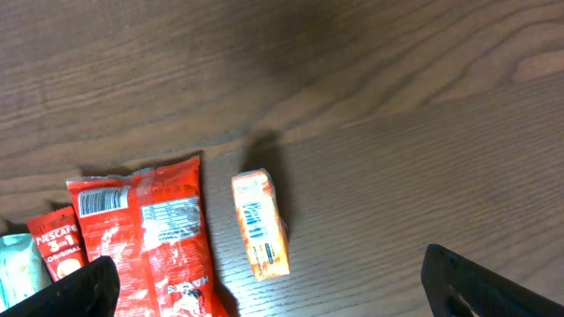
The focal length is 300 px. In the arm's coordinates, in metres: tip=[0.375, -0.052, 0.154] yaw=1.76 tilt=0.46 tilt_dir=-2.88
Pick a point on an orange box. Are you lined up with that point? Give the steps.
Orange box: pixel (258, 214)
Spot straight below the gripper: (269, 222)
Error right in the image ≈ -0.008 m
Error up in the image ≈ 0.005 m
Image right, in the arm's axes = (cos(yaw), sin(yaw)) = (cos(1.76), sin(1.76)) = (-0.188, 0.982)
Image up, in the arm's axes = (-sin(yaw), cos(yaw)) = (-0.982, -0.188)
Move = error right × image right + error up × image up = -0.008 × (-0.188, 0.982) + 0.005 × (-0.982, -0.188) = (-0.003, -0.009) m
Goal = tip + move = (0.375, -0.052) + (-0.003, -0.009) = (0.372, -0.061) m
Length of the move = √((-0.003)² + (-0.009)²) = 0.009 m
Lined up (within 0.02 m)? 0.009 < 0.02, so yes
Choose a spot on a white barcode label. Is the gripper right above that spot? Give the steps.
White barcode label: pixel (100, 200)
Spot straight below the gripper: (269, 222)
Error right in the image ≈ -0.132 m
Error up in the image ≈ 0.012 m
Image right, in the arm's axes = (cos(yaw), sin(yaw)) = (cos(1.76), sin(1.76)) = (-0.188, 0.982)
Image up, in the arm's axes = (-sin(yaw), cos(yaw)) = (-0.982, -0.188)
Move = error right × image right + error up × image up = -0.132 × (-0.188, 0.982) + 0.012 × (-0.982, -0.188) = (0.013, -0.132) m
Goal = tip + move = (0.375, -0.052) + (0.013, -0.132) = (0.388, -0.184) m
Length of the move = √(0.013² + (-0.132)²) = 0.133 m
Lined up (within 0.02 m)? 0.133 ≥ 0.02, so no
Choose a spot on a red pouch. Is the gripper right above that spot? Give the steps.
Red pouch: pixel (52, 227)
Spot straight below the gripper: (269, 222)
Error right in the image ≈ -0.174 m
Error up in the image ≈ -0.010 m
Image right, in the arm's axes = (cos(yaw), sin(yaw)) = (cos(1.76), sin(1.76)) = (-0.188, 0.982)
Image up, in the arm's axes = (-sin(yaw), cos(yaw)) = (-0.982, -0.188)
Move = error right × image right + error up × image up = -0.174 × (-0.188, 0.982) + (-0.010) × (-0.982, -0.188) = (0.043, -0.169) m
Goal = tip + move = (0.375, -0.052) + (0.043, -0.169) = (0.418, -0.221) m
Length of the move = √(0.043² + (-0.169)²) = 0.174 m
Lined up (within 0.02 m)? 0.174 ≥ 0.02, so no
